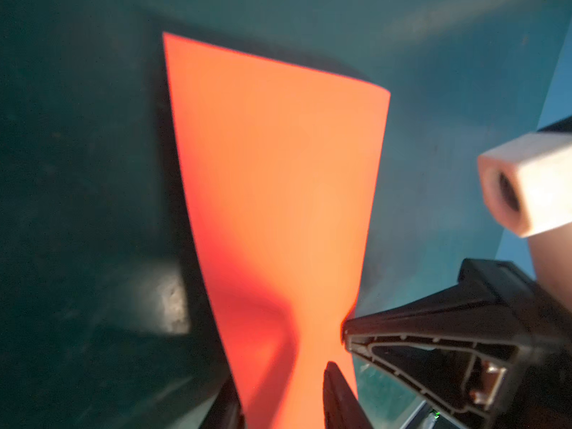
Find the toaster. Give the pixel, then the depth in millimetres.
No toaster in view, so I can't say.
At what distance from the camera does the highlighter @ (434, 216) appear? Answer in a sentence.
I don't see a highlighter.
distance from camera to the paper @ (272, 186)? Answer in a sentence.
The depth is 81 millimetres.
